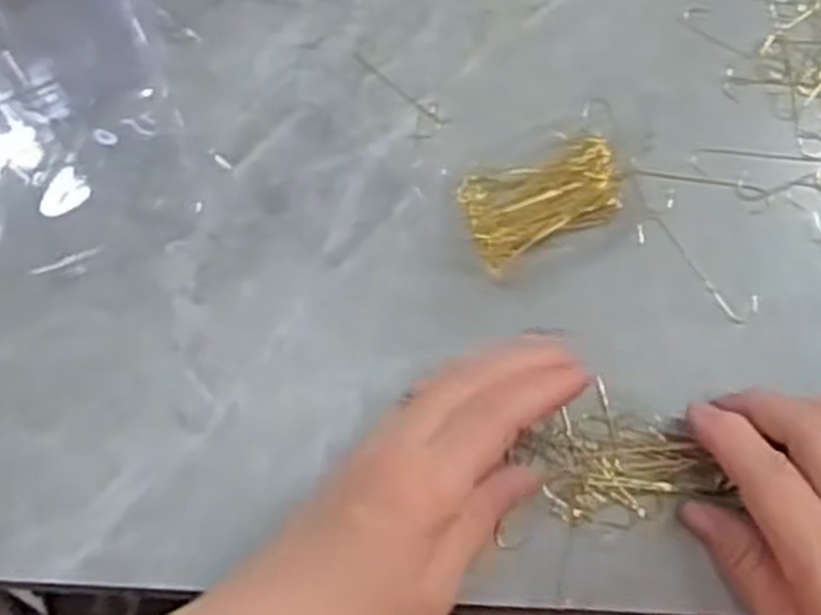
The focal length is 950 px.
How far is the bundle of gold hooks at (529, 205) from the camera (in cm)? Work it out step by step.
Endpoints: (466, 230), (621, 176)
Actual size ≈ 7.0 cm
Size in the image = √((621 - 466)² + (230 - 176)²) = 164 px
Distance from the camera = focal length × actual size / size in the image = 950 × 7.0 / 164 = 40.5 cm
